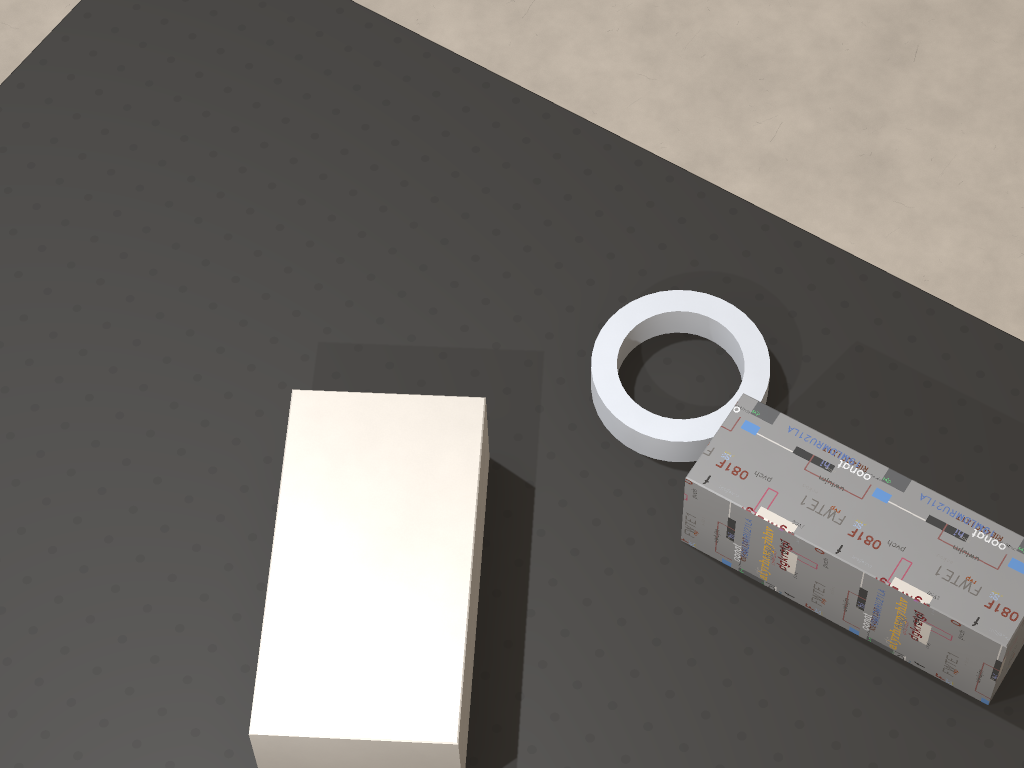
What's the length of the vector from the box at pixel (860,546) to the point at (21,731)?
a) 0.48 metres
b) 0.29 metres
c) 0.17 metres
d) 0.80 metres

a

The point at (969,113) is further than the box at pixel (860,546) by how much?
a) 1.26 metres
b) 0.78 metres

a

the depth at the point at (787,434)?
a) 0.99 metres
b) 1.43 metres
c) 0.68 metres
d) 0.47 metres

b

